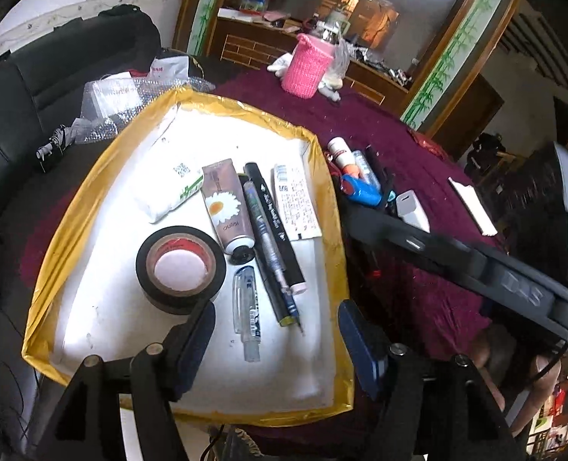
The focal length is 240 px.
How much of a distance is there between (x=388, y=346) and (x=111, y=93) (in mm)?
1026

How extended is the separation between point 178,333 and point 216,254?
7.6 cm

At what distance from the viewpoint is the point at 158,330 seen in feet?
0.390

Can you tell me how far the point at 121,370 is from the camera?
0.190ft

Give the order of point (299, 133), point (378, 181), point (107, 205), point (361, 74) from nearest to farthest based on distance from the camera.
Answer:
point (107, 205) < point (299, 133) < point (378, 181) < point (361, 74)

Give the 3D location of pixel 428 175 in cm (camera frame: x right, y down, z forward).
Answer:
(34.9, -13.6, 48.1)

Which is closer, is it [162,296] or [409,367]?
[409,367]

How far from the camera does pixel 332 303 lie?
0.161 m

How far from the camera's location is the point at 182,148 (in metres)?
0.220

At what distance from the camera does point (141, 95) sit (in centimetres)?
68.1

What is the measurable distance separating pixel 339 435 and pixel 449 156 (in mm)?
967

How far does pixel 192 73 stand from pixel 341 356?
3.976ft

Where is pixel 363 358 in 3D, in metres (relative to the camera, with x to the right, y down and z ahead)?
(0.031, 0.048, 0.075)

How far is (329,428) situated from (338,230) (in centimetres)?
15.3

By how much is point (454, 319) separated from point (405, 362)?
261 mm

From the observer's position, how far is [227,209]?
6.92 inches

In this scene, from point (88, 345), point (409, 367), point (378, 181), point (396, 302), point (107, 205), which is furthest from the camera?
point (378, 181)

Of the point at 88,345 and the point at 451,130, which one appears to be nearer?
the point at 88,345

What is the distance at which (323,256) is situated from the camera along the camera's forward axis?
7.59 inches

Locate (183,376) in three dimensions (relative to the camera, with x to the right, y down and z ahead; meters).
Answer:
(-0.034, 0.050, 0.064)

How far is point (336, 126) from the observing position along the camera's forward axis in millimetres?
415

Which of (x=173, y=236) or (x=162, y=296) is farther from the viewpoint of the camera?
(x=173, y=236)

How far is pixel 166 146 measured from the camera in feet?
0.692
